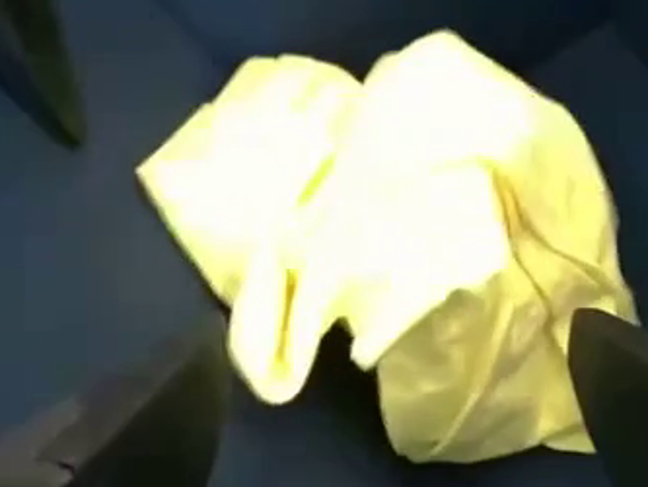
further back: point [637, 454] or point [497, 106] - point [497, 106]
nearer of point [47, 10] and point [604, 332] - point [604, 332]
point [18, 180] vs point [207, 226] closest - point [18, 180]
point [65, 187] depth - 8 in
